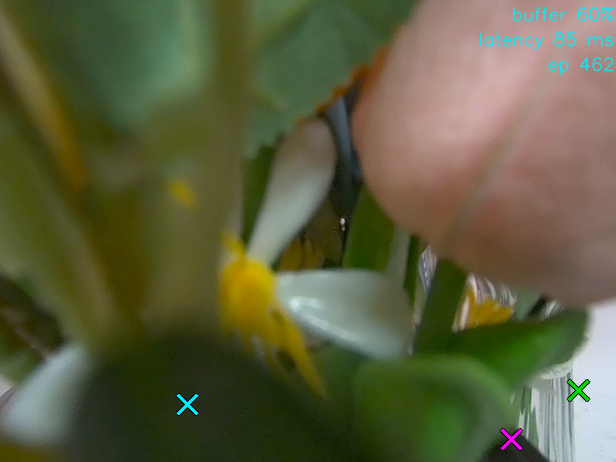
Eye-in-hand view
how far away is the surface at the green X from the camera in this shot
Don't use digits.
three hundred ninety-seven millimetres

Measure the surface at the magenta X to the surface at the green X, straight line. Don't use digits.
four hundred twenty-one millimetres

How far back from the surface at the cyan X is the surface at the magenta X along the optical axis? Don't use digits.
twenty-five millimetres

